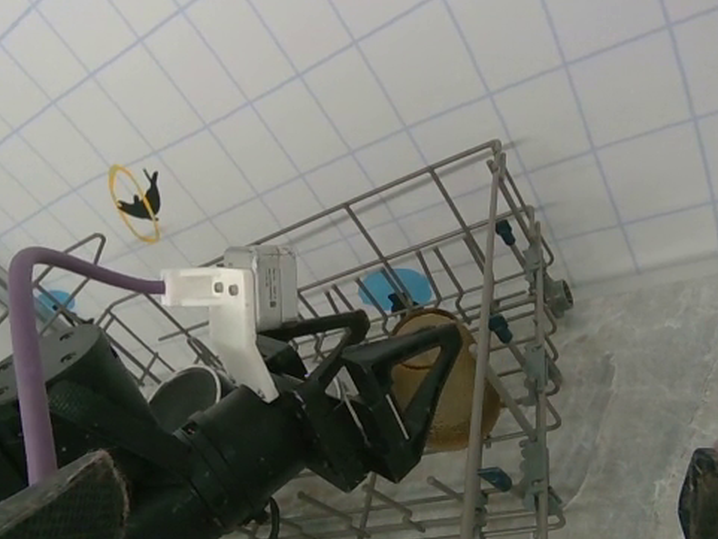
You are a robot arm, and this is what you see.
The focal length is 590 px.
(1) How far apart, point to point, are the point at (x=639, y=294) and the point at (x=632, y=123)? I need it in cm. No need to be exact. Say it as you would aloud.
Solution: Fourteen centimetres.
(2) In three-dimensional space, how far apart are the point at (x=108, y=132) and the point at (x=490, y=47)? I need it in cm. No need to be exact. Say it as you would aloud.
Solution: Forty-one centimetres.
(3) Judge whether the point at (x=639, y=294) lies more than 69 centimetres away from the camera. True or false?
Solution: False.
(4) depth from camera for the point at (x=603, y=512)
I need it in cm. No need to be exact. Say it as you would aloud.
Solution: Thirty-six centimetres.
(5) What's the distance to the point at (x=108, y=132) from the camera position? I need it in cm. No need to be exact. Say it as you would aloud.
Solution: Sixty-two centimetres.
